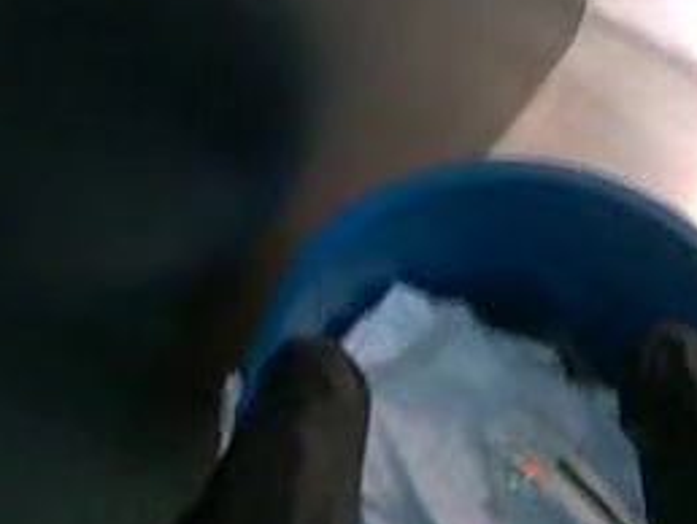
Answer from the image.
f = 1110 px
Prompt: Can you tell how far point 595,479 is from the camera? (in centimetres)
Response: 61.8 cm

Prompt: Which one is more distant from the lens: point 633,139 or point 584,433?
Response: point 633,139

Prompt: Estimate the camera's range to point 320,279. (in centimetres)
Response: 56.8 cm

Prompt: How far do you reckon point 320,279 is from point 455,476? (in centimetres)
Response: 14.3 cm

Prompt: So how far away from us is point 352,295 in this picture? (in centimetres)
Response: 61.7 cm

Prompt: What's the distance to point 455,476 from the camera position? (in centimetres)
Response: 62.1 cm

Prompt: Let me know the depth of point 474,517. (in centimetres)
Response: 61.4 cm

